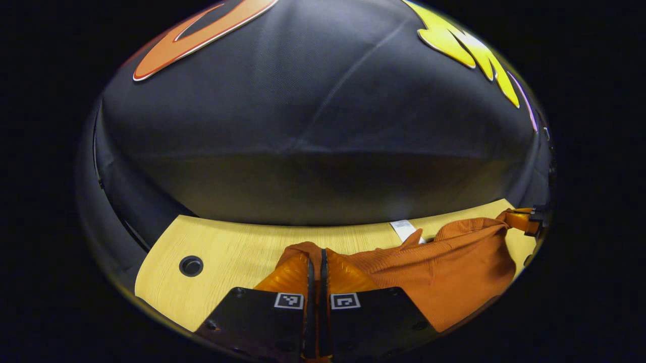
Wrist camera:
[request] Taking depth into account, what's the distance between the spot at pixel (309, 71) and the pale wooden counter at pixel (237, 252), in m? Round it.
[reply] approximately 0.34m
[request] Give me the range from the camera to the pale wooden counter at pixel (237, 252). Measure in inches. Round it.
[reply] approximately 10in
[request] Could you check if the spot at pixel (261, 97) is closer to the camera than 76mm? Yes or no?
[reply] no
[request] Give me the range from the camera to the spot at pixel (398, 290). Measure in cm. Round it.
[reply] approximately 6cm
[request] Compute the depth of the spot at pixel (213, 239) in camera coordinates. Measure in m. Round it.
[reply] approximately 0.27m
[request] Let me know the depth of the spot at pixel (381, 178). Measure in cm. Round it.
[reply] approximately 19cm
